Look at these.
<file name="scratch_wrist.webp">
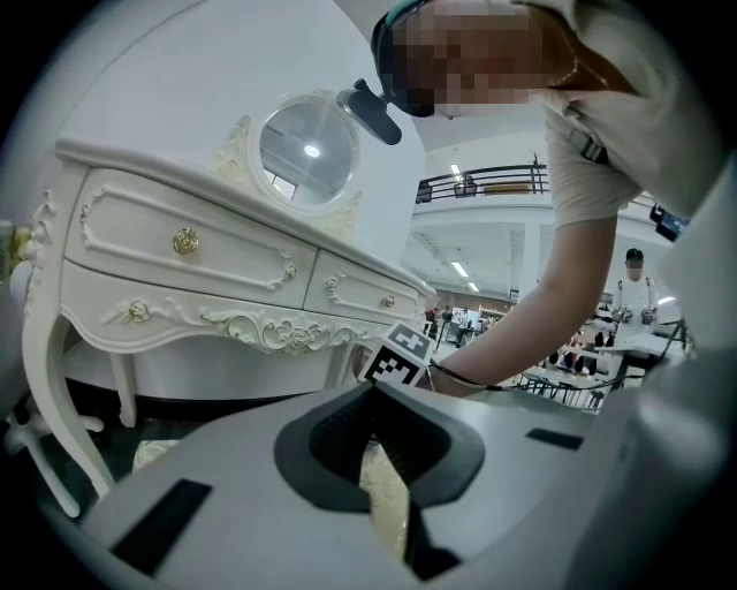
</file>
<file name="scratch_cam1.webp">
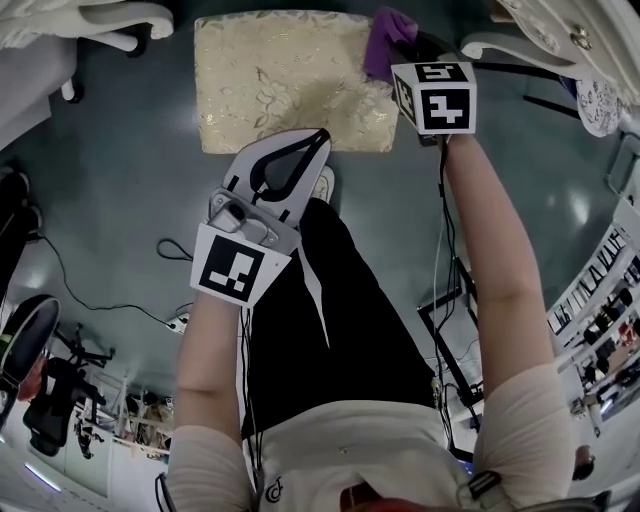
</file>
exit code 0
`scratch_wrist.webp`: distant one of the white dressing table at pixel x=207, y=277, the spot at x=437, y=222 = the spot at x=437, y=222
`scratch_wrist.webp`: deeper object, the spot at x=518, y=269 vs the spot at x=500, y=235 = the spot at x=518, y=269
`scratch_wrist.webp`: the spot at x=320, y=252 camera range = 0.31m
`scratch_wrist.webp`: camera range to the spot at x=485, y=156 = 3.00m
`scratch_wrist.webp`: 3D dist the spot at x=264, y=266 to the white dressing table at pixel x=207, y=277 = 0.08m
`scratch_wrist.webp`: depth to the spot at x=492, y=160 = 2.97m
